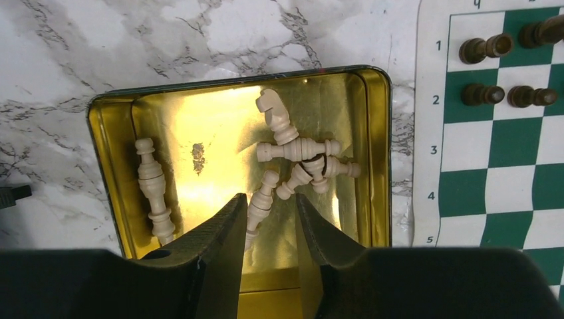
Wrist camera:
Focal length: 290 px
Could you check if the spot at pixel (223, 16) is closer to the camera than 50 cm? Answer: yes
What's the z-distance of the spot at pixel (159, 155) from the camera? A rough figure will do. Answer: 21 cm
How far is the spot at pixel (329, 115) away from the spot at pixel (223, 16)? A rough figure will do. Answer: 10 cm
